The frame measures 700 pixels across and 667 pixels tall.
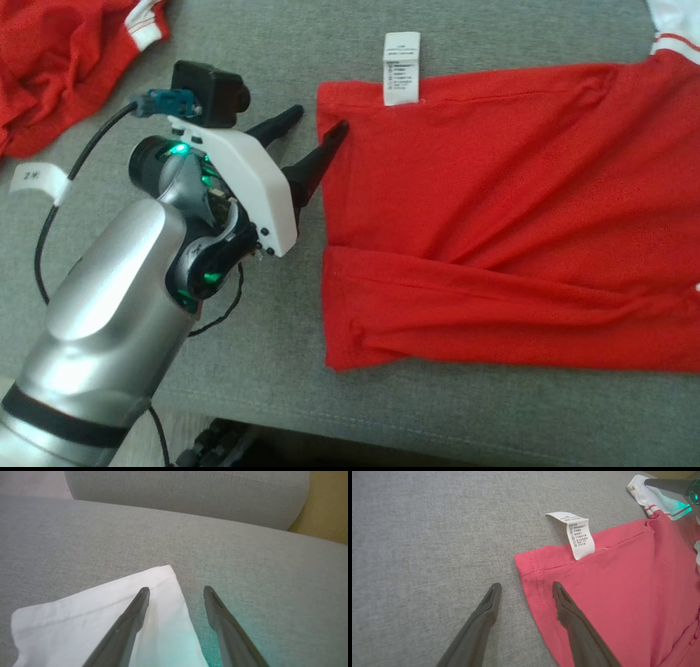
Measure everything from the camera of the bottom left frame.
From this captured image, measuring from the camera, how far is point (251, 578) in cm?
12.6

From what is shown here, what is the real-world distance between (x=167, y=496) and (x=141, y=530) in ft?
0.599

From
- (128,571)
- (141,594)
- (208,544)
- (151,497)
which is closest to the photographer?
(141,594)

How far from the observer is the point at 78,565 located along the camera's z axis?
127 millimetres

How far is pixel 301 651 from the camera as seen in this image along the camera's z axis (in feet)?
0.334

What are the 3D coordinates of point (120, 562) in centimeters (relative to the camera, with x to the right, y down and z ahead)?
(-5.1, -1.7, 12.7)

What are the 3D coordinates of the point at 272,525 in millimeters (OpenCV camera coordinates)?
(228, -127, 305)

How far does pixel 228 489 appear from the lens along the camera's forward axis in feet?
0.848

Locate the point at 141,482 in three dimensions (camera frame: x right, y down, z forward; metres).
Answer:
(-0.067, -0.201, 0.271)

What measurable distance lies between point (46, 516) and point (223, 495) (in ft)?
0.959

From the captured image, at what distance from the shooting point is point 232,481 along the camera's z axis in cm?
24.9

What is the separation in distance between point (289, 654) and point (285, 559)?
9.2 centimetres

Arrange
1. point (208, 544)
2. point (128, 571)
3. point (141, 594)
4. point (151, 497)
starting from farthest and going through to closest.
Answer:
point (151, 497), point (208, 544), point (128, 571), point (141, 594)

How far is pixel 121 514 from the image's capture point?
160 mm

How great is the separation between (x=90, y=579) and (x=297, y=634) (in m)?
0.185

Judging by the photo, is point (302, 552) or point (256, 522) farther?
point (256, 522)

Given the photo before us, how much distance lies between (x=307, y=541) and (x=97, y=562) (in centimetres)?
24.0

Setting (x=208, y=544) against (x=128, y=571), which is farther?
(x=208, y=544)

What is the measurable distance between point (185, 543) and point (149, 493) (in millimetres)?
215

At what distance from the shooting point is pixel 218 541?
0.146 metres

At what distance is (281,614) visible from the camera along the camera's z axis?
4.43 inches

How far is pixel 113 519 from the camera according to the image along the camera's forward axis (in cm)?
15.4

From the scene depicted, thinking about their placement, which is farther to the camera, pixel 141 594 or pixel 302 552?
pixel 302 552
